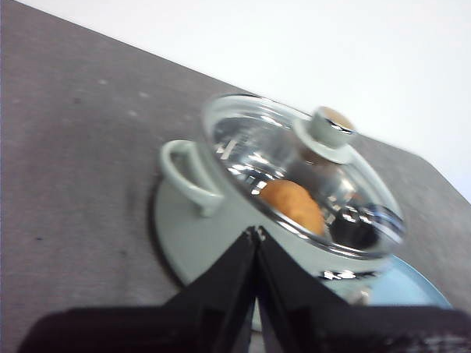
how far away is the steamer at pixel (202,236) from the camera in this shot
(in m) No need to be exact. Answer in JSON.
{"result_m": 0.30}
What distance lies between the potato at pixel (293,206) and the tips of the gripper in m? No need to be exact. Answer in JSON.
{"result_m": 0.22}
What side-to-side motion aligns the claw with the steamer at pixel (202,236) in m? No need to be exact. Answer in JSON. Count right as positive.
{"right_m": -0.04}
